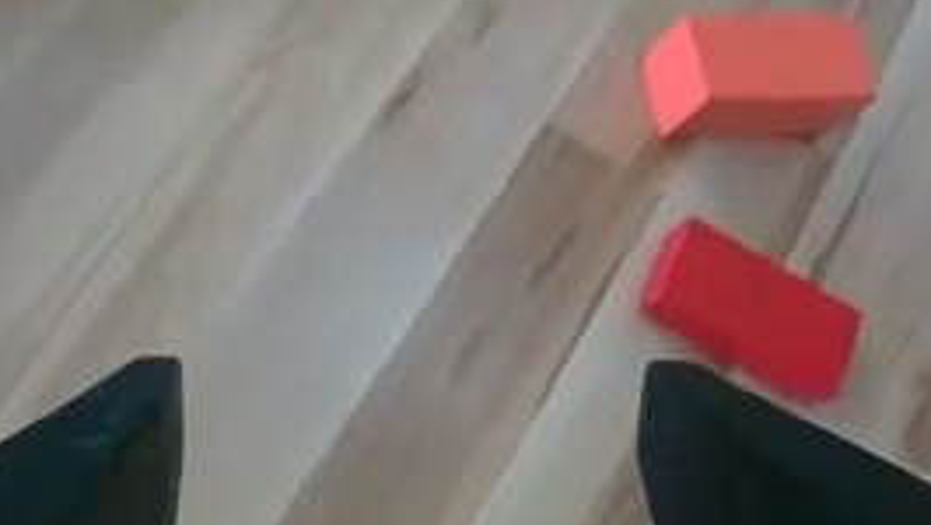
[request] Which 3D move takes the red block at x=729, y=299 to the orange block at x=754, y=71, stated as camera left/right, up/down and forward/back distances? Report lengths in millimeters.
[reply] right 11 / up 68 / forward 9
[request] Is a finger opening of 92 mm wide enough for the orange block at x=754, y=71?
[reply] Yes.
